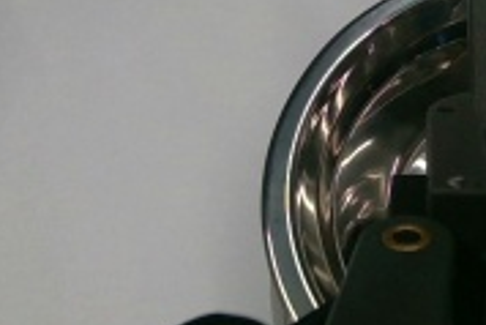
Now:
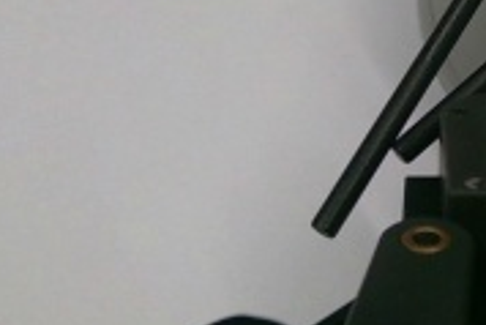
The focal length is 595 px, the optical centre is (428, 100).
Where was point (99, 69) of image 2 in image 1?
out of view
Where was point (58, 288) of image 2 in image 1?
out of view
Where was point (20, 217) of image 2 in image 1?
out of view
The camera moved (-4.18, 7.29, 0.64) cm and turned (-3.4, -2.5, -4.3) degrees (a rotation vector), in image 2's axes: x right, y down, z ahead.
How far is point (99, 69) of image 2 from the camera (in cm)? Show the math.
Match in image 1: out of view, so can't triangulate
Estimated depth ≈ 18.0 cm
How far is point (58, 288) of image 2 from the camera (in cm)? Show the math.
Match in image 1: out of view, so can't triangulate
Estimated depth ≈ 14.8 cm
